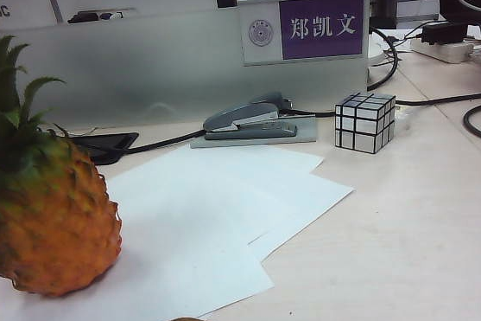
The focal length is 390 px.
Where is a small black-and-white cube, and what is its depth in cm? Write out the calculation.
Position in the image: (364, 115)
Edges: (336, 121), (394, 124)
Apparent size = sqrt((394 - 336)**2 + (124 - 121)**2) = 58 px
Physical size ~ 7.8 cm
Distance = focal length * physical size / apparent size = 390 * 7.8 / 58 = 52.4 cm
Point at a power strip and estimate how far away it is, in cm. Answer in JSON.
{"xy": [454, 52], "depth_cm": 80.9}
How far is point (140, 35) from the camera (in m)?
0.60
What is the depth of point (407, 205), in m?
0.40
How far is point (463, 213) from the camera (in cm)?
37.5
